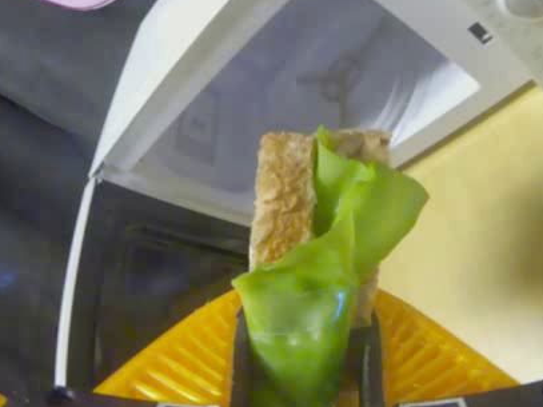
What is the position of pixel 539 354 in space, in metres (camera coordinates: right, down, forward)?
(0.181, 0.134, 0.243)

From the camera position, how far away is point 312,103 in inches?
17.99

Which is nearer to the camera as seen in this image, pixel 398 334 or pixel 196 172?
pixel 398 334

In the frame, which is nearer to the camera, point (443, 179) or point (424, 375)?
point (424, 375)

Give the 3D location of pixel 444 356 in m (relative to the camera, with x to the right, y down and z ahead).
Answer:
(0.043, 0.047, 0.098)

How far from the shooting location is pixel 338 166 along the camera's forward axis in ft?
0.402

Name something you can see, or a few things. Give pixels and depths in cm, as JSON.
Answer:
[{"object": "open door", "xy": [136, 276], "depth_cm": 39.6}]

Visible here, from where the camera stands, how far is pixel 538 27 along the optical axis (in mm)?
203

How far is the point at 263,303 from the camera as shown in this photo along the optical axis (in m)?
0.107

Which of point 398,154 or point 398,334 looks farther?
point 398,154

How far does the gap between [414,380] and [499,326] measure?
0.237 metres

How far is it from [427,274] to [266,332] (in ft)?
0.901

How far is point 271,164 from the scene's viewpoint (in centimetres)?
13.1

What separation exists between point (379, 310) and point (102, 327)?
307 millimetres

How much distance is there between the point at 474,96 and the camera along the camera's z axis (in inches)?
11.93

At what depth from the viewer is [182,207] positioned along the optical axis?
1.452 feet

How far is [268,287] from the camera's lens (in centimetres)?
10.8

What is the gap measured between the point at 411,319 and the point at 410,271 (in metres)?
0.255
